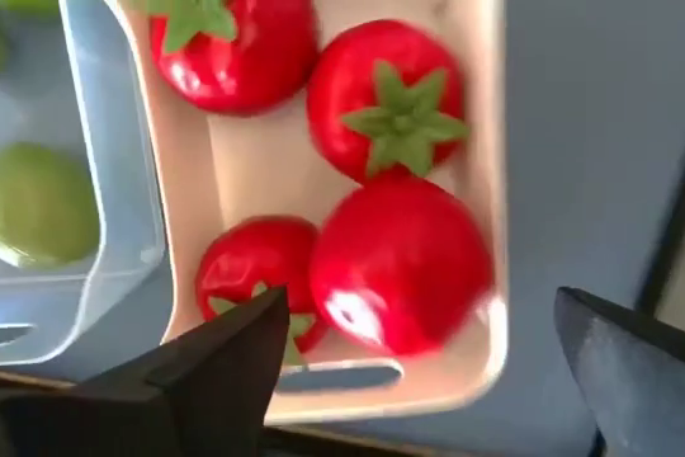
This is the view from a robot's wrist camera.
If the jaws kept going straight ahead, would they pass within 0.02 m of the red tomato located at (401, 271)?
yes

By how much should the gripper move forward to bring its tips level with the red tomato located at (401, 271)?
Roughly 3.1 cm.

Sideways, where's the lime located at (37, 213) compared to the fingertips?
Estimate: 17.6 cm left.

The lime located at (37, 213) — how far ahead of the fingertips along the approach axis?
I'd say 8.7 cm.

